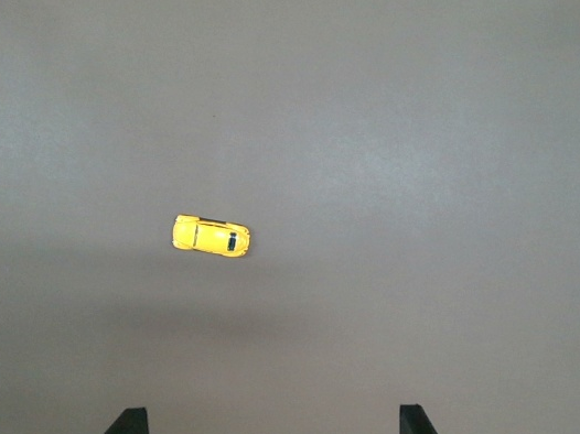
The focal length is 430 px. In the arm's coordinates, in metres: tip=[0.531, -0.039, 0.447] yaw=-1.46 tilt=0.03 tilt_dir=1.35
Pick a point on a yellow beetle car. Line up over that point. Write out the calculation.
Yellow beetle car: pixel (202, 234)
Where the gripper would land: (301, 265)
Offset right in the picture ≈ -0.131 m
Offset up in the picture ≈ 0.049 m
Picture right, in the arm's axes = (cos(yaw), sin(yaw)) = (cos(-1.46), sin(-1.46)) = (0.111, -0.994)
Picture up, in the arm's axes = (-sin(yaw), cos(yaw)) = (0.994, 0.111)
Move = offset right · picture right + offset up · picture up = -0.131 · (0.111, -0.994) + 0.049 · (0.994, 0.111) = (0.034, 0.136) m
Goal = tip + move = (0.531, -0.039) + (0.034, 0.136) = (0.565, 0.097) m
Distance to move = √(0.034² + 0.136²) = 0.140 m
Lined up before moving (within 0.02 m)? 0.140 ≥ 0.02, so no
